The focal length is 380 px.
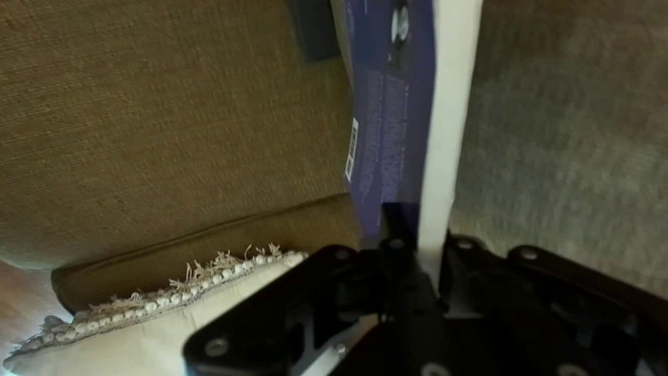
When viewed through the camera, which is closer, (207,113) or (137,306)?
(207,113)

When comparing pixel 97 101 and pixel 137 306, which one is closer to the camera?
pixel 97 101

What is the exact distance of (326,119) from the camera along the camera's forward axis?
0.522m

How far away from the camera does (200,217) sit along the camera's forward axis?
59.2 cm

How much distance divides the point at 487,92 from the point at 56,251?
2.087 ft

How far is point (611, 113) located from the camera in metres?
0.190

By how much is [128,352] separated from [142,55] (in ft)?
1.427

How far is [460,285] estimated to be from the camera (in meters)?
0.114

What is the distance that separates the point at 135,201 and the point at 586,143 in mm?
540

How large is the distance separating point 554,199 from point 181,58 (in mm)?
396

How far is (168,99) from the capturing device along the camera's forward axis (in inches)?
18.02

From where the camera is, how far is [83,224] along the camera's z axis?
551mm

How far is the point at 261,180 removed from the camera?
0.567 m

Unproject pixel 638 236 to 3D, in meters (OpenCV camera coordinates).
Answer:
(0.160, 0.025, 0.203)

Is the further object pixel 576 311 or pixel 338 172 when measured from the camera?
pixel 338 172

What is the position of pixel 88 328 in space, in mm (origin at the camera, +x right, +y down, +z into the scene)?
(-380, 213, 588)

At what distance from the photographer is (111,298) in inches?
25.11

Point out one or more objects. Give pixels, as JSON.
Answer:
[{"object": "book", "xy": [381, 131]}]
